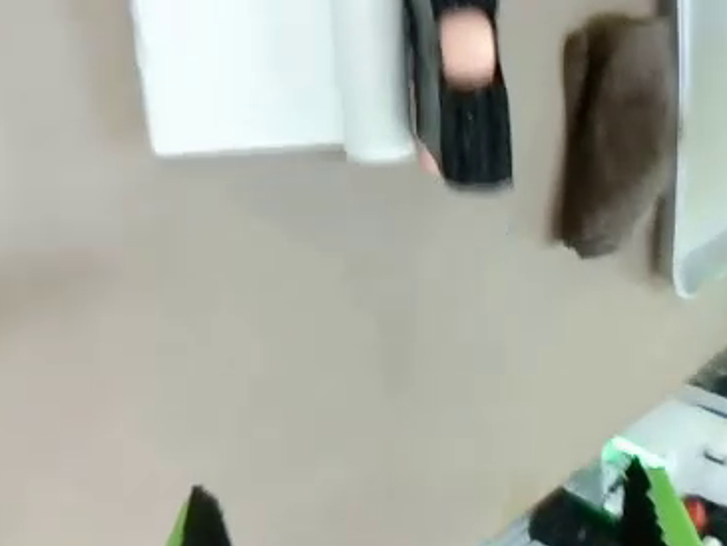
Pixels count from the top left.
| estimated depth of the point at (46, 339) | 0.28 meters. |
| camera depth of the point at (646, 337) | 0.65 meters. |
| farther one between the point at (345, 102) and the point at (395, 188) | The point at (395, 188). |
| the point at (467, 64) z distance from camera | 0.19 meters. |
